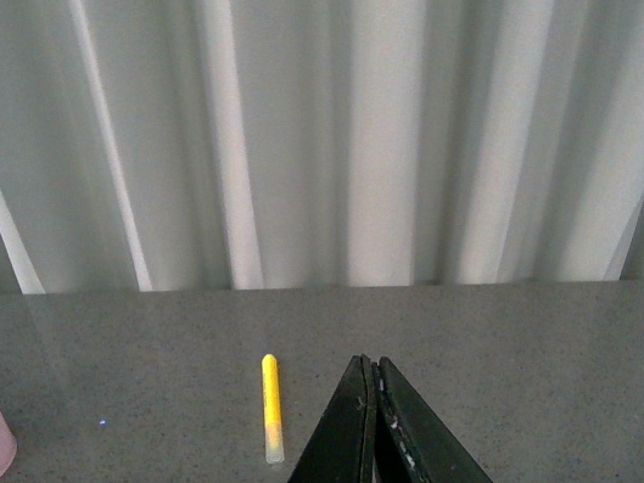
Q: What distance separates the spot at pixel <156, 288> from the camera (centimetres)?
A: Roughly 67.0 centimetres.
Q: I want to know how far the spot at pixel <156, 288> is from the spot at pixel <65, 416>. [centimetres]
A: Roughly 23.4 centimetres.
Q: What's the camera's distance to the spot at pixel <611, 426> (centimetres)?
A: Roughly 44.5 centimetres.
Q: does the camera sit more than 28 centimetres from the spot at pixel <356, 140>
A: Yes.
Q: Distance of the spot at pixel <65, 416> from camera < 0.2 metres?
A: No.
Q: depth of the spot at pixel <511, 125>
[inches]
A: Roughly 22.3 inches.
